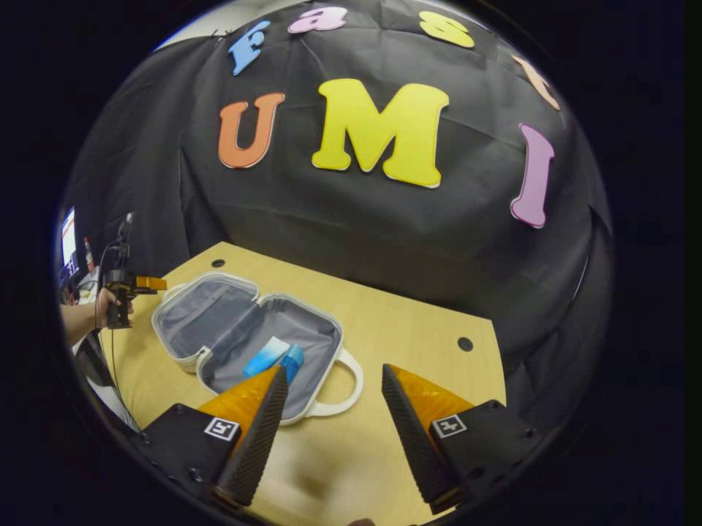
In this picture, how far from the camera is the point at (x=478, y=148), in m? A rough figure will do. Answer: 0.51 metres.
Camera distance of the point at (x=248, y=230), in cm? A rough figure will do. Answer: 73 centimetres.
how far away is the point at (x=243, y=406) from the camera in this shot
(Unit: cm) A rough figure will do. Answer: 8 centimetres.
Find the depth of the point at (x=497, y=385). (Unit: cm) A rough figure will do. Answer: 43 centimetres.
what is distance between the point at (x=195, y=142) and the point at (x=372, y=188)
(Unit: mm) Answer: 606 millimetres.
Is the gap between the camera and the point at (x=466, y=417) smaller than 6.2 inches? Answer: Yes.
